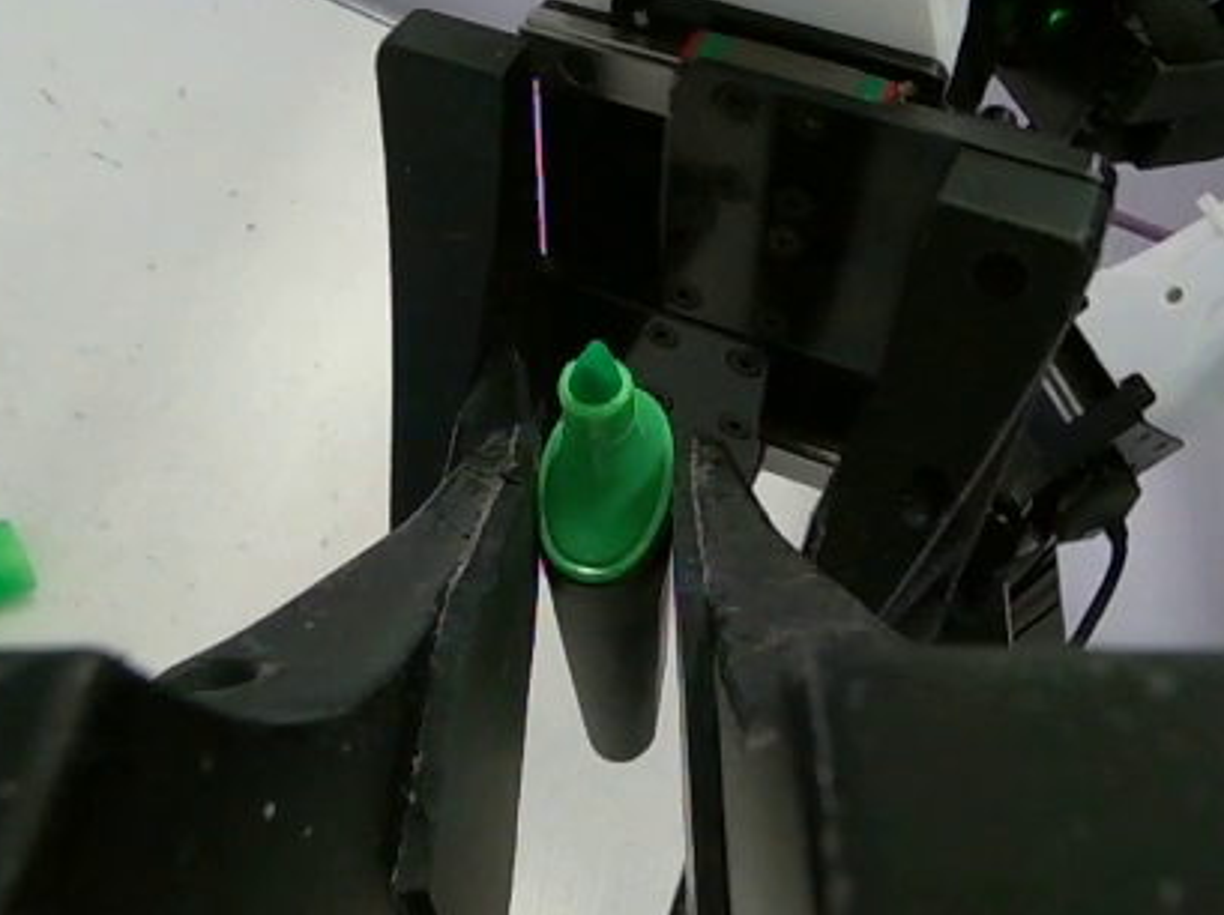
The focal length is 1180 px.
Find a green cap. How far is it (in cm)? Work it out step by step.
Position in the image: (609, 447)
Edge pixels: (606, 345), (606, 581)
Apparent size = 581 - 345 = 236 px
Actual size ≈ 2.8 cm
Distance from the camera = focal length * actual size / apparent size = 1180 * 2.8 / 236 = 14.0 cm
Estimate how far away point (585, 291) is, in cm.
20.2
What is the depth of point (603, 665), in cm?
15.3
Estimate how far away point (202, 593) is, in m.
0.412
